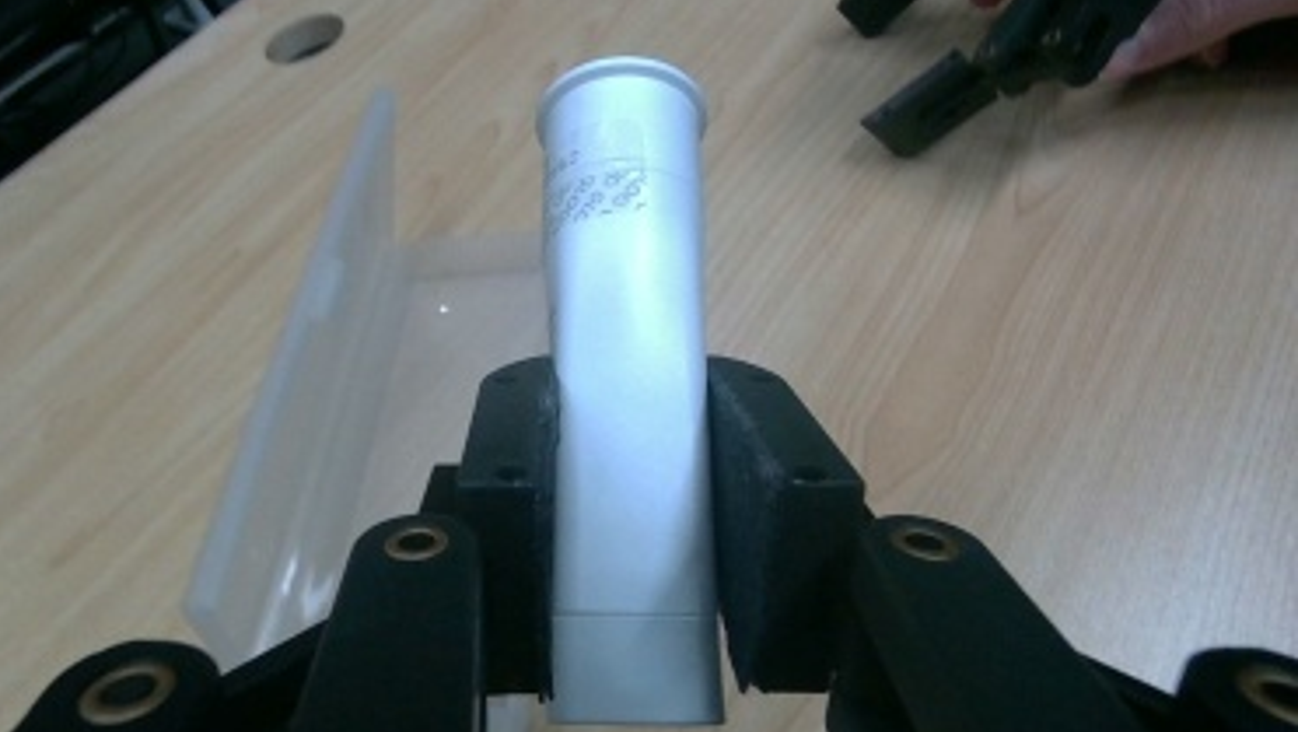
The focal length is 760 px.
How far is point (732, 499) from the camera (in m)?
0.089
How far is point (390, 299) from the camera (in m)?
0.305
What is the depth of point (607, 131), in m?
0.117
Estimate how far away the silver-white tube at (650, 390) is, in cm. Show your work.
Actual size: about 1.9 cm
Edge pixels: (557, 393), (704, 389)
Apparent size = sqrt((704 - 557)^2 + (393 - 389)^2) = 147 px
Distance from the camera = focal length * actual size / apparent size = 760 * 1.9 / 147 = 9.8 cm
